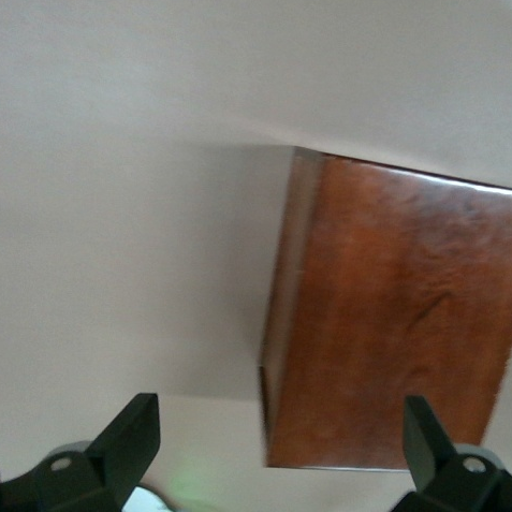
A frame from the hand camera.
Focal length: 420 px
My fingers vs the box at (412, 320): how far apart, left to right? Give it in mm. -> 121 to the right
